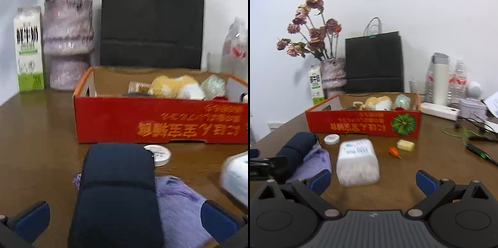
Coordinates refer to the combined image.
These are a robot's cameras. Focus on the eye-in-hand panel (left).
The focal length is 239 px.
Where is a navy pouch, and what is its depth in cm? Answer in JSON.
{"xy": [116, 204], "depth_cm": 18.5}
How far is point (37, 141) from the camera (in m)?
0.349
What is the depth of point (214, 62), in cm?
58.5
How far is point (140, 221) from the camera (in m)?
0.173
